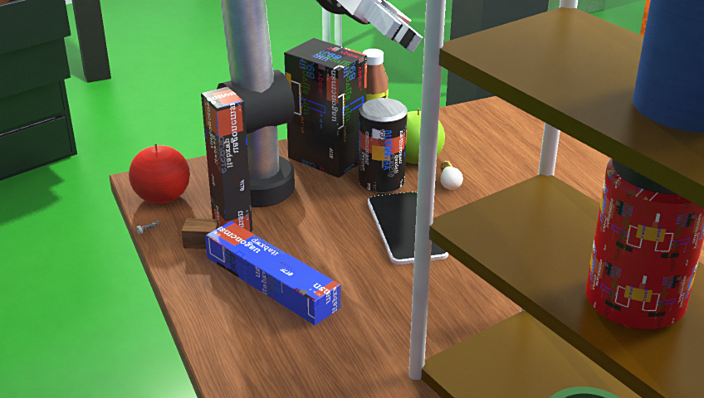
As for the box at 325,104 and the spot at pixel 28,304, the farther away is the spot at pixel 28,304.
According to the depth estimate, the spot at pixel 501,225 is 0.92 metres from the camera.
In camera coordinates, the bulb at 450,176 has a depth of 1.33 metres.
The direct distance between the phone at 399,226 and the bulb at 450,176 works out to 0.13 metres.
